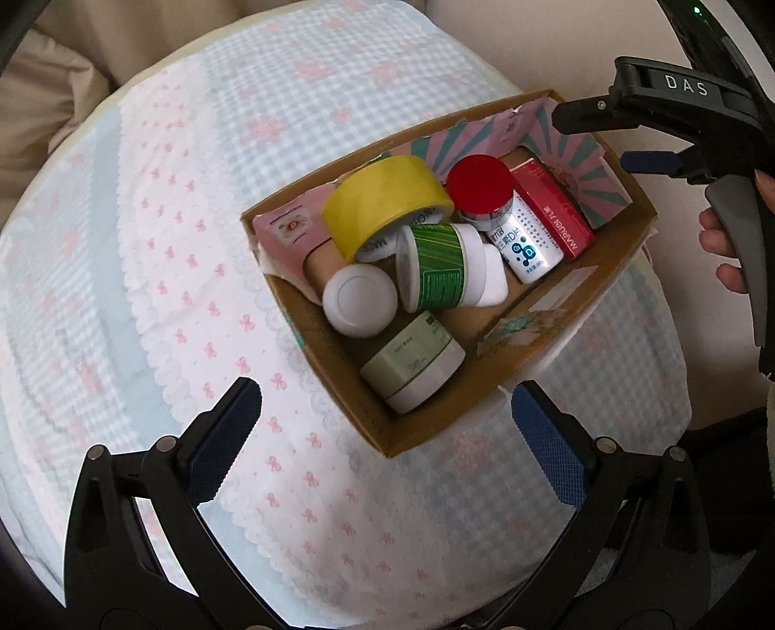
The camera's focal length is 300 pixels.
Input: If the white lid @ (359, 298) stays put, which way does the dark red lid @ (480, 184) go to reach it, right or left?
Output: left
Input: Is the white lid @ (359, 298) too wide to fit in the gripper, which opens to 12 cm?
Output: no
Input: Direction in the image for moving the dark red lid @ (480, 184) to the white lid @ (359, 298)? Answer up or down.
Output: down
